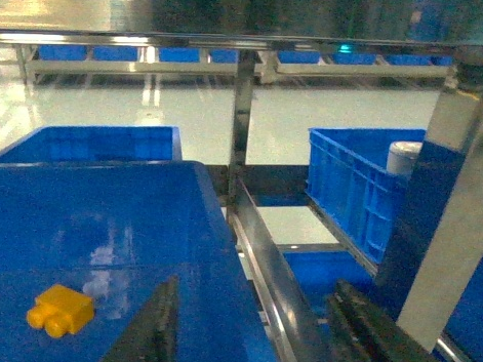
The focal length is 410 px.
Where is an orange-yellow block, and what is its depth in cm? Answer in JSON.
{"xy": [63, 311], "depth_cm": 49.9}
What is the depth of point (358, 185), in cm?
76.1
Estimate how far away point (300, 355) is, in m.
0.518
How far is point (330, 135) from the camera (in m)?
1.041
